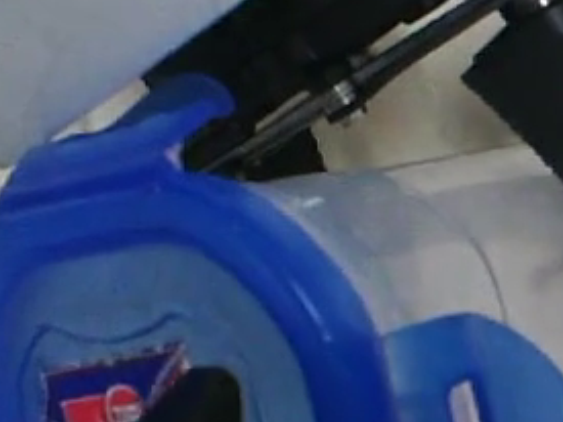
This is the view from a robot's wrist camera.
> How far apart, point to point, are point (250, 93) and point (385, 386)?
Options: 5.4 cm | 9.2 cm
9.2 cm
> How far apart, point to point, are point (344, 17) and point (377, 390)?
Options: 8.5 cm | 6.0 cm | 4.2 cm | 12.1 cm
8.5 cm
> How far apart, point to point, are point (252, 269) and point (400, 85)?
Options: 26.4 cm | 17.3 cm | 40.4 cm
17.3 cm
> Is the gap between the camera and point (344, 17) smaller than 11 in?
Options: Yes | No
Yes
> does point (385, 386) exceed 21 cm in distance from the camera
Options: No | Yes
No
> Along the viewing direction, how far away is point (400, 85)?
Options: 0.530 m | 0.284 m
0.284 m
